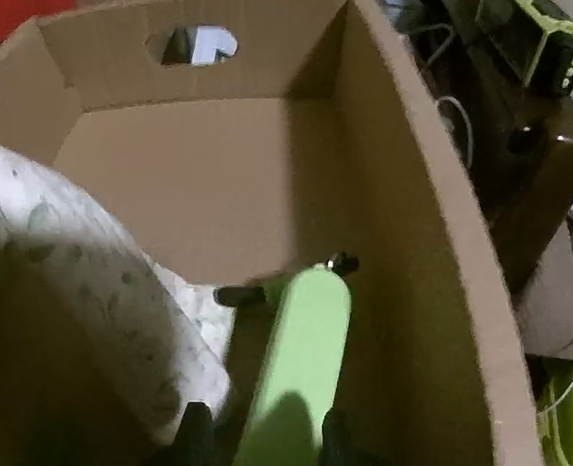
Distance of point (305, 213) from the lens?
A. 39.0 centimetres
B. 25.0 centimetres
B
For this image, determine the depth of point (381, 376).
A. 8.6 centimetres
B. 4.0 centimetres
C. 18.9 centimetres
C
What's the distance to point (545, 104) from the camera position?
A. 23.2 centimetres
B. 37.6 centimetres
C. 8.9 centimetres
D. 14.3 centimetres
B
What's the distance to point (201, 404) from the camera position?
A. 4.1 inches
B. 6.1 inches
A
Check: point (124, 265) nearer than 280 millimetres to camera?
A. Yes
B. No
A
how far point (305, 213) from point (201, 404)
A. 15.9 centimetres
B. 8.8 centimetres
A
